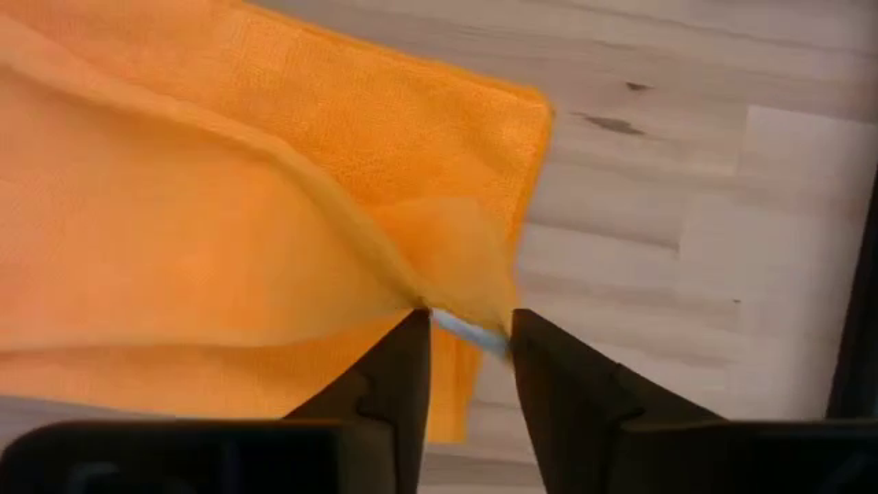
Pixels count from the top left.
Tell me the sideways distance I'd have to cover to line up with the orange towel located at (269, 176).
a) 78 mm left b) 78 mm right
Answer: a)
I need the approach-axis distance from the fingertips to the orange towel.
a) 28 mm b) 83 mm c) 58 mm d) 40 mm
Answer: b)
